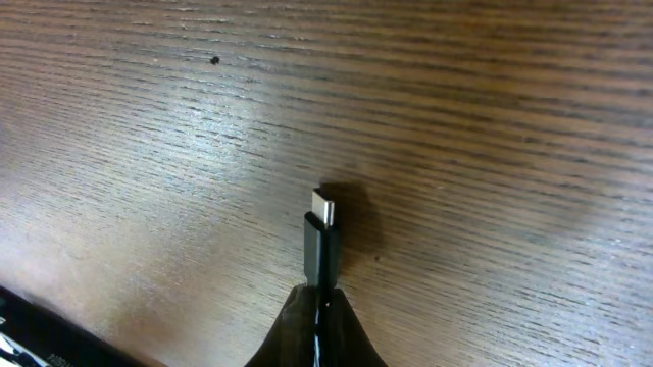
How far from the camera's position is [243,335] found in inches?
5.86

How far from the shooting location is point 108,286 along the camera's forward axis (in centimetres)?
19.4

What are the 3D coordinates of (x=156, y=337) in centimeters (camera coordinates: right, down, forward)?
(-10.4, 9.7, 20.5)

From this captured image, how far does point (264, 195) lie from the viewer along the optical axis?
9.4cm

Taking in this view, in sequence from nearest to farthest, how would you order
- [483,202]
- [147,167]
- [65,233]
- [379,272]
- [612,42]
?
[612,42] < [483,202] < [379,272] < [147,167] < [65,233]

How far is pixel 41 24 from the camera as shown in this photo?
9.8 cm

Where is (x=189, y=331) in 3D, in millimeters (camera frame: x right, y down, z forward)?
(-72, 80, 175)

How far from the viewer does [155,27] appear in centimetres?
8.0

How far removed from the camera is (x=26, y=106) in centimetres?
12.7

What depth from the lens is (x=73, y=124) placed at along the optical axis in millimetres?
118

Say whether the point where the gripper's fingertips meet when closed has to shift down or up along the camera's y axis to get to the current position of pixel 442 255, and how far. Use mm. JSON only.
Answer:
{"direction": "up", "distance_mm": 18}

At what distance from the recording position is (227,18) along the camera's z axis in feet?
0.23

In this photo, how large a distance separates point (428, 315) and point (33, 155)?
17.5 centimetres

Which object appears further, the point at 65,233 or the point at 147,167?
the point at 65,233

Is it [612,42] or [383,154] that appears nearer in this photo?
[612,42]

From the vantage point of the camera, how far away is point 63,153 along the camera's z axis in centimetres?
13.3

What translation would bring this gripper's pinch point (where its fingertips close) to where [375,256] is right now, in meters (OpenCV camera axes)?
(0.014, -0.015, -0.007)

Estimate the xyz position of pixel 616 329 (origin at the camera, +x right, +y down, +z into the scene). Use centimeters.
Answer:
(6.2, 3.1, 6.9)

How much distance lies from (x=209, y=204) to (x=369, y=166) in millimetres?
59

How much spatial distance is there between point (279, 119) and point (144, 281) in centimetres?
13.5

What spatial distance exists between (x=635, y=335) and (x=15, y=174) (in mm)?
244

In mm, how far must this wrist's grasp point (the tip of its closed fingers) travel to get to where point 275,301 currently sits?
33

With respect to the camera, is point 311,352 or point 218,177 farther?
point 218,177

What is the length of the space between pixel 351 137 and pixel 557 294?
0.06 m

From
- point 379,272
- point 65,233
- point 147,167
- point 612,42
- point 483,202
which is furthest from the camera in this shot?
point 65,233

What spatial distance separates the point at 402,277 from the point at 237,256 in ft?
0.19

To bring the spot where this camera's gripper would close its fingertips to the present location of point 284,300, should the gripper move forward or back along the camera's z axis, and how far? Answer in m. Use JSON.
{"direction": "forward", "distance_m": 0.023}
